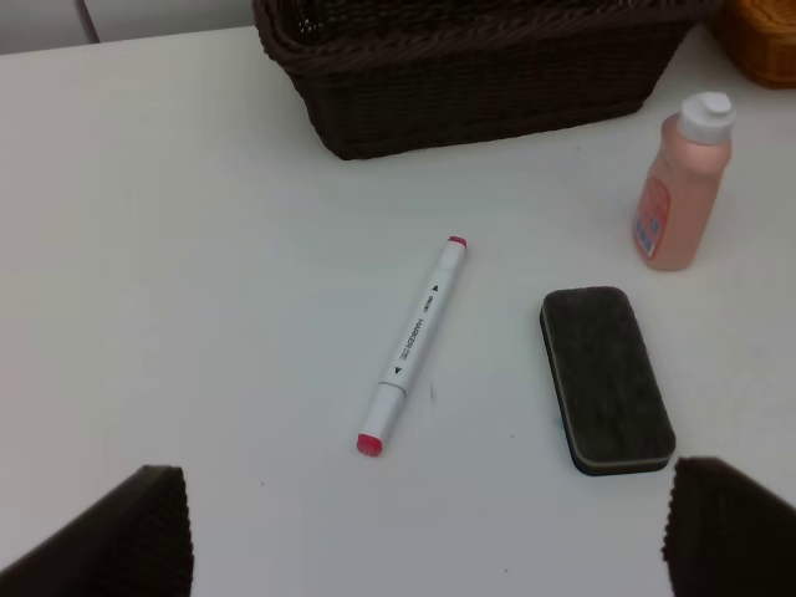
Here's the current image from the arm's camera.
Before approaching the dark basket at (485, 75), the arm must first move 5cm to the right and 2cm up.
With the gripper as reference, the pink bottle at (680, 187) sits to the right.
The distance separating the black eraser at (606, 379) from the fingertips is 32cm.
To be level with the pink bottle at (680, 187), the gripper must still advance 32cm.
The approach depth from the fingertips to the dark basket at (485, 75) is about 42cm.
Counting only the direction the gripper points, the white marker at (413, 347) is ahead of the jaw tips by 30cm.
